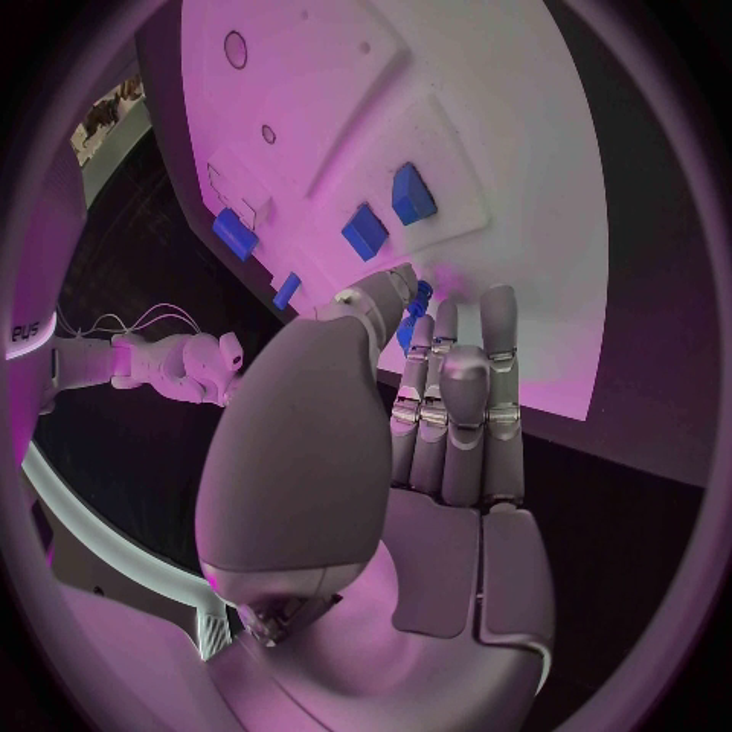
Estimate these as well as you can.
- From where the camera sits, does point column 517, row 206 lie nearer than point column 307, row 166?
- Yes.
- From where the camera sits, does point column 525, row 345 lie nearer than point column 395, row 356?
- Yes.
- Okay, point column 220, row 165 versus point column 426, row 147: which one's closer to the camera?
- Point column 426, row 147.
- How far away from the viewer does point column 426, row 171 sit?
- Around 74 millimetres.
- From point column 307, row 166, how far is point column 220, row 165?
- Around 106 millimetres.
